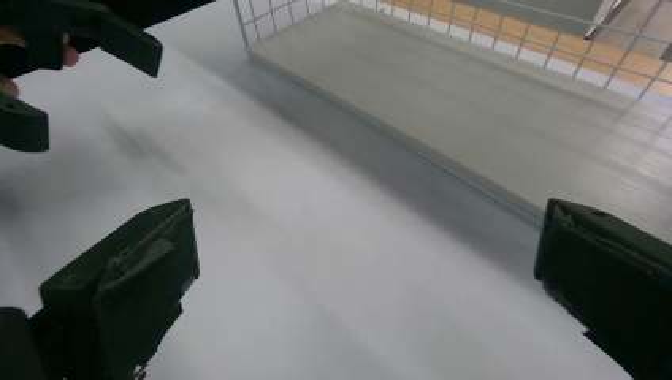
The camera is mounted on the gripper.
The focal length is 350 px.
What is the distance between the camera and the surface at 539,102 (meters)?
Roughly 0.280 m
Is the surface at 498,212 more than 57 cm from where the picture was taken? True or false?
False
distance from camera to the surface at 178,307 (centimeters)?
Roughly 7.6 cm
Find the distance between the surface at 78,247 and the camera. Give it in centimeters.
Roughly 23.8 cm
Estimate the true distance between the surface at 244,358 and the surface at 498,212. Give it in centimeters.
Roughly 18.3 cm
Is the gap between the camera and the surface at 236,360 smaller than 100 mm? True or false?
False
